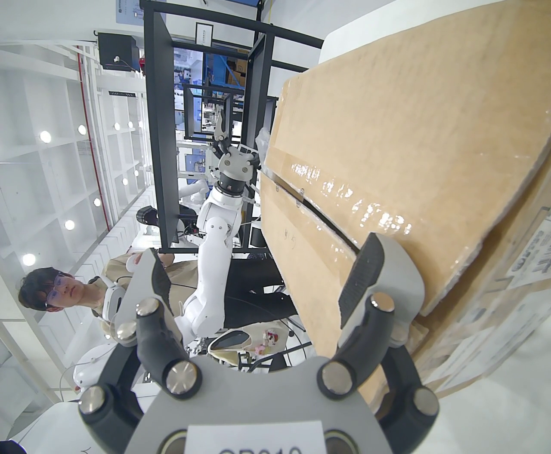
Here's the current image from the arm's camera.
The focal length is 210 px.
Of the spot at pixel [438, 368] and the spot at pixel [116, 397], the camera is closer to the spot at pixel [116, 397].
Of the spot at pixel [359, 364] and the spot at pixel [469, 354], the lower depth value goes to the spot at pixel [359, 364].
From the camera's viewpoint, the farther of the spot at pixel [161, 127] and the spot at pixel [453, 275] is the spot at pixel [161, 127].
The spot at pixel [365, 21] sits 34.0 centimeters from the camera.
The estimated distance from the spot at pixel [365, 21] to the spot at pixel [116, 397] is 55.5 centimeters.
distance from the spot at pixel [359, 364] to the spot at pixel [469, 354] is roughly 12.5 centimeters
